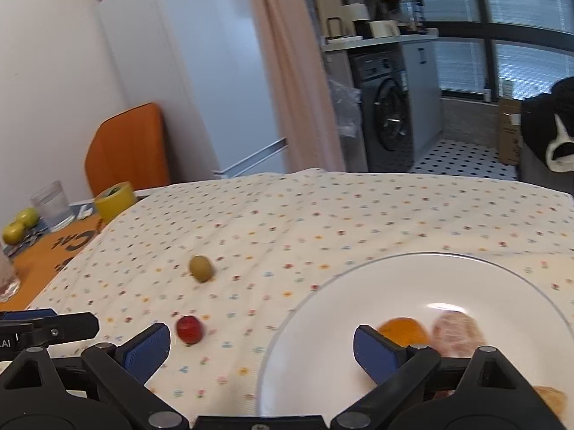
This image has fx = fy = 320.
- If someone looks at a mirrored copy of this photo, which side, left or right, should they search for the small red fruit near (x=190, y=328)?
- Right
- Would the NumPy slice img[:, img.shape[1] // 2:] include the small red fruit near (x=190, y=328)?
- No
